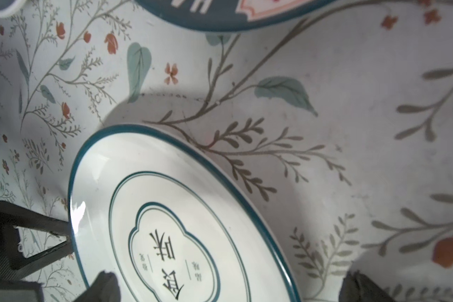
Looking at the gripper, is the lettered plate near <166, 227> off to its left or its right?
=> Left
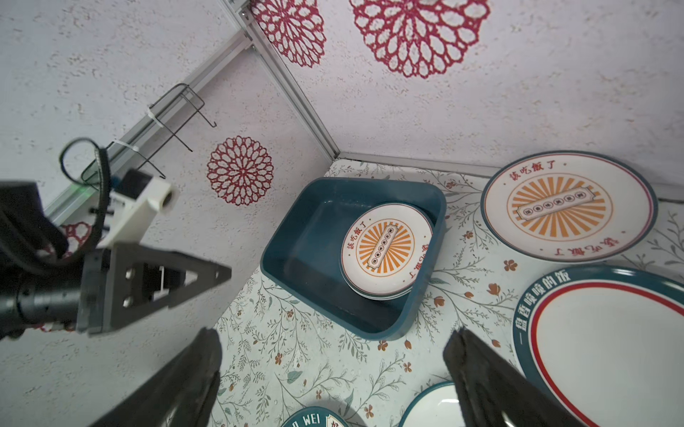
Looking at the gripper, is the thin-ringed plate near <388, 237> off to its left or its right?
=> Right
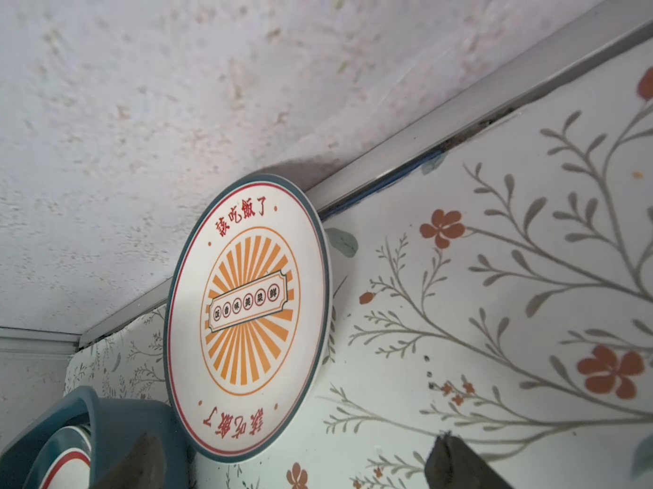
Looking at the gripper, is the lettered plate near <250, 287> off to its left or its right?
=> Left
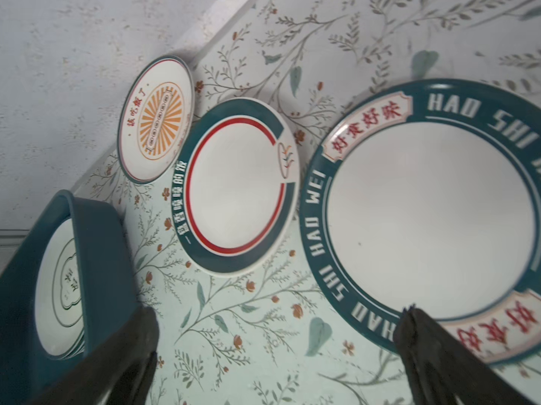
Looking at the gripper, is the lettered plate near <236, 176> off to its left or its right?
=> Left
